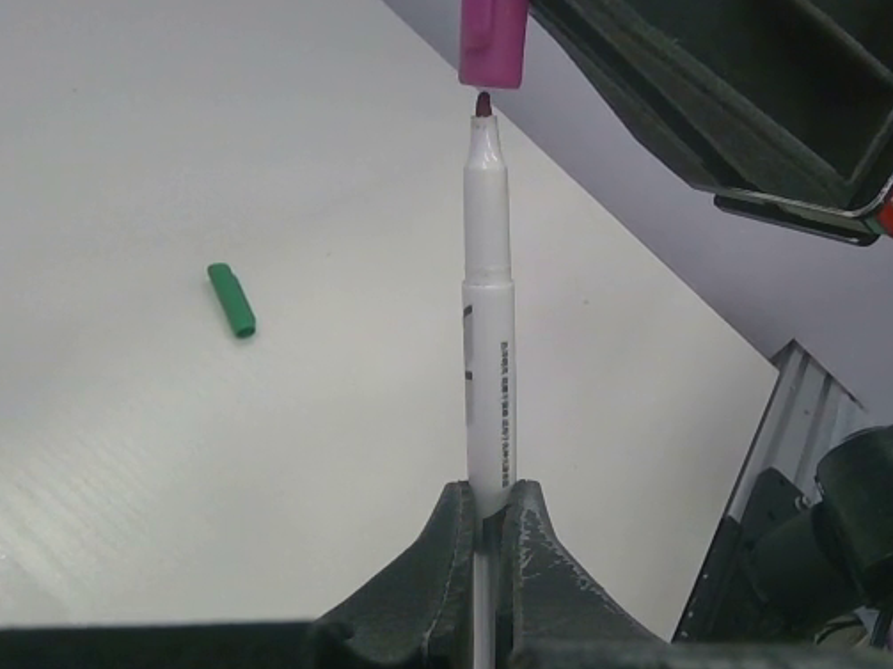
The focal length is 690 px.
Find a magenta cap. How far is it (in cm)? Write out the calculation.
Position in the image: (492, 22)
Edges: (460, 19), (526, 21)
Apparent size = √((526 - 460)² + (21 - 19)²) = 66 px
True size ≈ 1.1 cm
Distance from the camera = focal length × true size / apparent size = 690 × 1.1 / 66 = 11.5 cm
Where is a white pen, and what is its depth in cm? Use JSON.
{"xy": [490, 306], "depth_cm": 12.5}
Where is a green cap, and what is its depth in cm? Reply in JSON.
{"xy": [229, 300], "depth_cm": 34.8}
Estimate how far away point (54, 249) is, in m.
0.321
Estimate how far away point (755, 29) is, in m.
0.120
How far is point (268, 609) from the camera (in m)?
0.281
